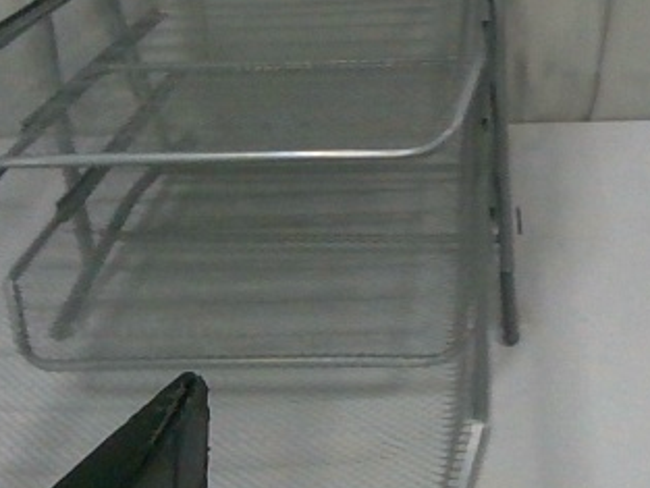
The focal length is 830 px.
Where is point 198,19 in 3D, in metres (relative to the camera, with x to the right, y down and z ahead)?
(-0.099, -0.179, 0.669)

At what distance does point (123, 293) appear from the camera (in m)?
0.554

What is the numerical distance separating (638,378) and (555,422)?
0.059 metres

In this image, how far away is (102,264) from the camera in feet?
1.900

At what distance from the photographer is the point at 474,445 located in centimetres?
33.9

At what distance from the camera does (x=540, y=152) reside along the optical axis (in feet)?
2.137

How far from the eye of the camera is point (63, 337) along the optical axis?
52.3 centimetres

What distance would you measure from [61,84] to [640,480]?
0.386 m

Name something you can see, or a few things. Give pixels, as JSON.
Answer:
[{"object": "rack", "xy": [260, 160]}]

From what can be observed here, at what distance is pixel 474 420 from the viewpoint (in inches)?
13.86

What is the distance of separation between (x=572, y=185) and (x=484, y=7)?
0.186 m

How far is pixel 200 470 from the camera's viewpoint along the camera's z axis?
0.331ft

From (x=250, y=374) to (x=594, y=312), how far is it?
0.210m

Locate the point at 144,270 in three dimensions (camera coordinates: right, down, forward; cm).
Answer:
(-11.7, 1.7, 57.3)

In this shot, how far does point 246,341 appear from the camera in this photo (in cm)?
50.3
